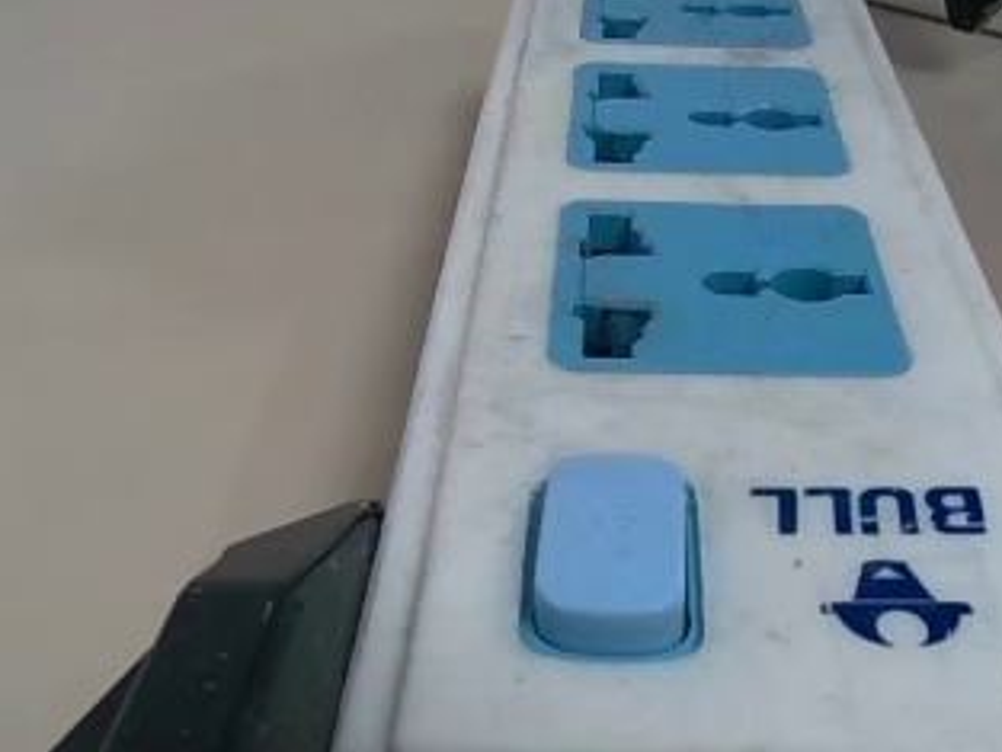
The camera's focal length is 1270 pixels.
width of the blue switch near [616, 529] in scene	1.1 centimetres
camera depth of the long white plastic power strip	8.4 centimetres
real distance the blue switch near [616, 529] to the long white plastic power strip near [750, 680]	1.5 centimetres
